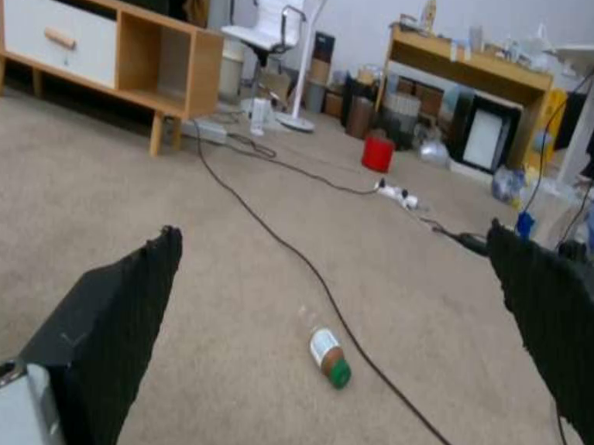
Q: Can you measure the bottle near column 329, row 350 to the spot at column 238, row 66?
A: 92.8 inches
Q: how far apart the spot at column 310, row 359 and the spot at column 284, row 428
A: 6.2 inches
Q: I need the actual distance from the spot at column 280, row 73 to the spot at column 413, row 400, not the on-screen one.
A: 121.8 inches
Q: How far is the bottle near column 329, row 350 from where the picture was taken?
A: 26.0 inches
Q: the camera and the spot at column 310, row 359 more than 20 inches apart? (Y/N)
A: Y
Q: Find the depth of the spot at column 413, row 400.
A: 27.2 inches
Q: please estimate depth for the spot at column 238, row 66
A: 107.7 inches
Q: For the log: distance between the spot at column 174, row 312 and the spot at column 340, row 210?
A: 34.7 inches
